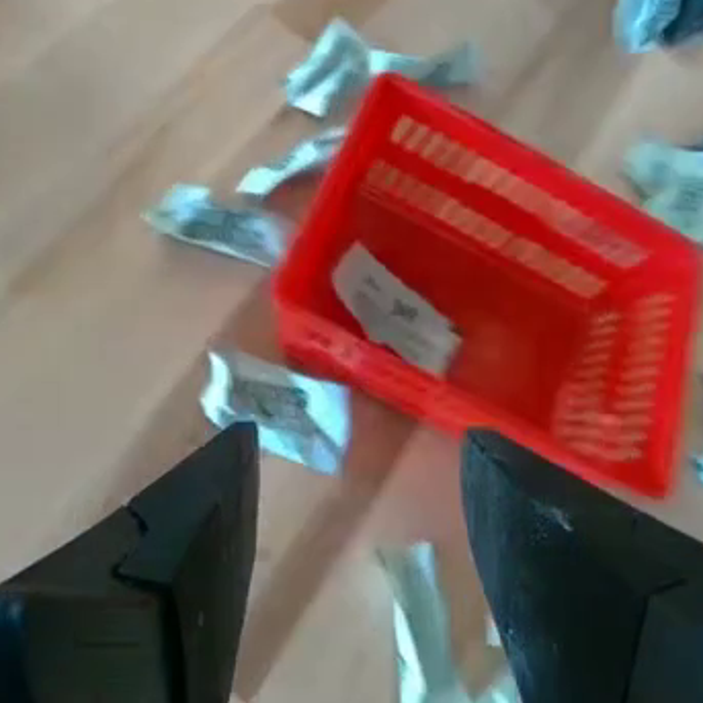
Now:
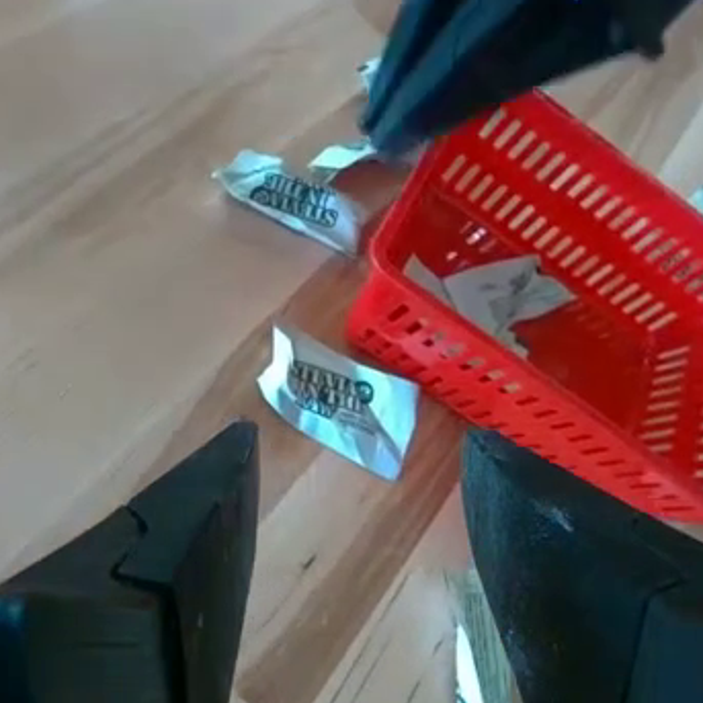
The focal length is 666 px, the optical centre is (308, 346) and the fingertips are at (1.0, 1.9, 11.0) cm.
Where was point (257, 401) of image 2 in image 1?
[203, 419]
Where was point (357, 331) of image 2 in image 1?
[287, 345]
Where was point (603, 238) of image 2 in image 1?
[526, 221]
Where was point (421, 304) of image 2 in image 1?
[327, 325]
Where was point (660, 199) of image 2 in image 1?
[572, 184]
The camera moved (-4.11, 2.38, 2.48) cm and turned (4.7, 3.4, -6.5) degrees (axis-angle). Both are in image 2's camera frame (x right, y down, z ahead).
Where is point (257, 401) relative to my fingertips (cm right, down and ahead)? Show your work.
In image 1: (203, 419)
Lens distortion: small
Without the rotation = (203, 419) rotated by (-4.7, -3.4, 6.5) degrees = (150, 461)
Disparity in x = 150 - 257 = -107 px
Pixels from centre = 150 - 308 = -158 px
Depth = (focal length * move right - pixels from centre * move ahead) / disparity = (666 * (-4.11) - (-158) * 2.48) / (-107) = (-2737.26 - (-391.84)) / (-107) = -2345.42 / (-107) = 21.9 cm
Right of the camera = (x - centre x) * depth / focal length = (257 - 308) * 21.9 / 666 = -1.7 cm
Down from the camera = (y - centre y) * depth / focal length = (401 - 346) * 21.9 / 666 = 1.8 cm
From the fingertips = (right, down, depth) - fingertips = (-1.7, 1.8, 21.9) - (1.0, 1.9, 11.0) = (-2.7, -0.1, 10.9) cm
Between the fingers? no
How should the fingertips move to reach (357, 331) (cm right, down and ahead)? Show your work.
In image 1: (287, 345)
Lens distortion: small
Without the rotation = (287, 345) rotated by (-4.7, -3.4, 6.5) degrees = (244, 395)
Disparity in x = 244 - 357 = -113 px
Pixels from centre = 244 - 308 = -64 px
Depth = (focal length * move right - pixels from centre * move ahead) / disparity = (666 * (-4.11) - (-64) * 2.48) / (-113) = (-2737.26 - (-158.72)) / (-113) = -2578.54 / (-113) = 22.8 cm
Right of the camera = (x - centre x) * depth / focal length = (357 - 308) * 22.8 / 666 = 1.7 cm
Down from the camera = (y - centre y) * depth / focal length = (331 - 346) * 22.8 / 666 = -0.5 cm
From the fingertips = (right, down, depth) - fingertips = (1.7, -0.5, 22.8) - (1.0, 1.9, 11.0) = (0.7, -2.4, 11.8) cm
Between the fingers? no
